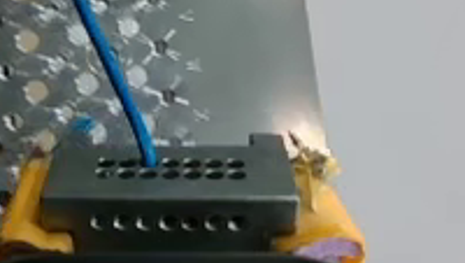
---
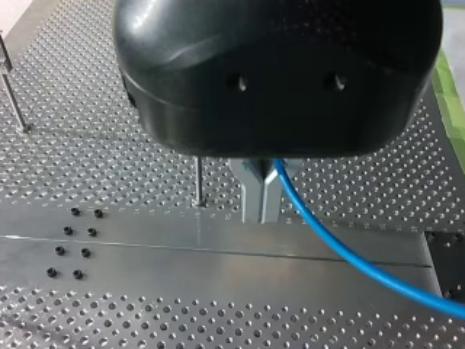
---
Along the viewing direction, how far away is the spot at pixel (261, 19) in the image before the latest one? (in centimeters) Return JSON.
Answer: {"result_cm": 28.1}
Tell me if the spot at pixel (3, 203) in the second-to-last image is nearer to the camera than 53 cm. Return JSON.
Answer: {"result": true}
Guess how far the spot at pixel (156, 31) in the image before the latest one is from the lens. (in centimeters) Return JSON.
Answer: {"result_cm": 27.2}
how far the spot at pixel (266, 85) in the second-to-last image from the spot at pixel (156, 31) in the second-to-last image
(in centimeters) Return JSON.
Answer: {"result_cm": 4.9}
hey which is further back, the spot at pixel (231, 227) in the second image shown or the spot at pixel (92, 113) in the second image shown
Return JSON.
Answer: {"result": "spot at pixel (92, 113) in the second image shown"}
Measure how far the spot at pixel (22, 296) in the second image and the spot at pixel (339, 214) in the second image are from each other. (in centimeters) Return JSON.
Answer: {"result_cm": 39.5}
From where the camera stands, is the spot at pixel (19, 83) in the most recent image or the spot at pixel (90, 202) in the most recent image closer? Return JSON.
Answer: {"result": "spot at pixel (90, 202) in the most recent image"}
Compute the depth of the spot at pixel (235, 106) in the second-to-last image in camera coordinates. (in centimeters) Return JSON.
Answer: {"result_cm": 28.0}
